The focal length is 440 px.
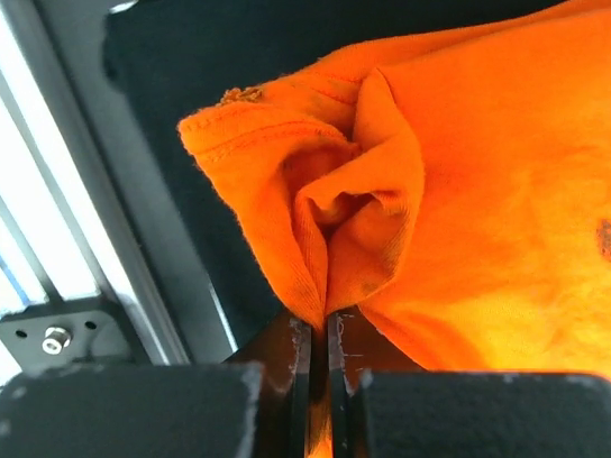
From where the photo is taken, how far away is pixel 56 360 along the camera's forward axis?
0.257m

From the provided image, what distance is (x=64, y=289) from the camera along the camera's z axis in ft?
0.792

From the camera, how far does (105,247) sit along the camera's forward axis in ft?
0.745

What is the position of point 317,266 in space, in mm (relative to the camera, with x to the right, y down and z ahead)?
(3, 10, 113)

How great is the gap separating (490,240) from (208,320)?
0.171 metres

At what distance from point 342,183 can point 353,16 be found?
74mm

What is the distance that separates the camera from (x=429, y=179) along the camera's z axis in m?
0.153

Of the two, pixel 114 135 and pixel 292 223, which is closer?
pixel 292 223

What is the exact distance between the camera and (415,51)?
0.145 meters

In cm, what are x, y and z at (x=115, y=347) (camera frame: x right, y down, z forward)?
(-10.8, 6.8, 25.3)

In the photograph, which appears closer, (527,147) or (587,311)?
(527,147)

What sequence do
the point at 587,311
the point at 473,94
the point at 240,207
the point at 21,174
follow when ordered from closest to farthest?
the point at 240,207, the point at 473,94, the point at 587,311, the point at 21,174

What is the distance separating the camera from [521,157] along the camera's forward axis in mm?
152

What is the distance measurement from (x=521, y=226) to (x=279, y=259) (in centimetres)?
10.2

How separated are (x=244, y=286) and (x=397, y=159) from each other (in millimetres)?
114

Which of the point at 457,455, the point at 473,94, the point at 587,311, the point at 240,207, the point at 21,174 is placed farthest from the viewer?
the point at 21,174

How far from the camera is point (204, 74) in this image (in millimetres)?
163

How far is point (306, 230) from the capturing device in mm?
114

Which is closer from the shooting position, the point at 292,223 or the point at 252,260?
the point at 292,223

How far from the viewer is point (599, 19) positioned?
135mm

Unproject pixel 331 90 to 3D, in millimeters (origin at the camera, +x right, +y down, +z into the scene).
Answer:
(8, -44, 140)

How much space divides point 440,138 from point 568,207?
0.188ft

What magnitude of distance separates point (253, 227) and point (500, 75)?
0.098 m
